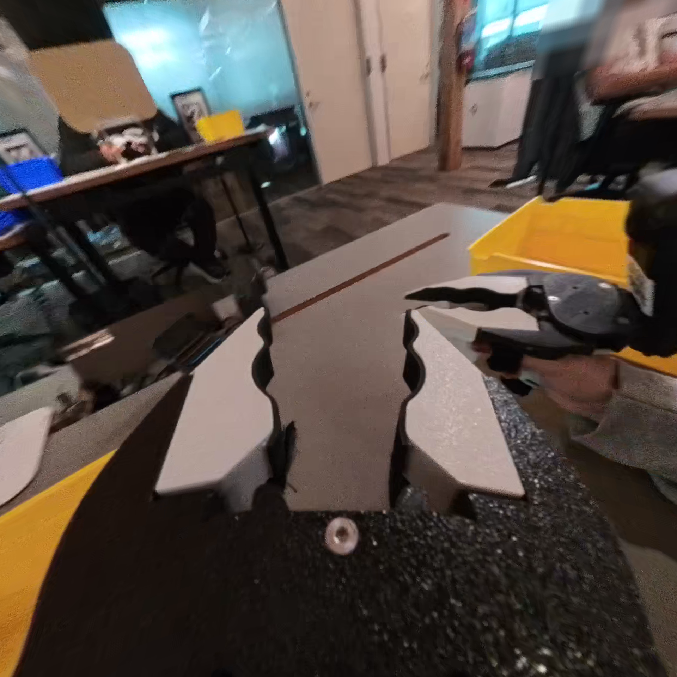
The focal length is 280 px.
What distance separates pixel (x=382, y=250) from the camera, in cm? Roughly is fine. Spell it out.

sixty-seven centimetres

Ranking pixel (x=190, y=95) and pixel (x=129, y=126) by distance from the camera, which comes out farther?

pixel (x=190, y=95)

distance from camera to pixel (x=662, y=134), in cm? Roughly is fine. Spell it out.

one hundred twenty centimetres

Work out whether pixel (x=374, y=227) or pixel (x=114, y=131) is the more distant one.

pixel (x=374, y=227)

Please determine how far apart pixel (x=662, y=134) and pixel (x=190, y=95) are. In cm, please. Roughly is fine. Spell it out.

two hundred sixty-two centimetres

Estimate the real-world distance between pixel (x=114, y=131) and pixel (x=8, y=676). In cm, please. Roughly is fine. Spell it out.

one hundred eighty-nine centimetres

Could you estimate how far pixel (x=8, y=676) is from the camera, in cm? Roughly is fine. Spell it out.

twenty-two centimetres

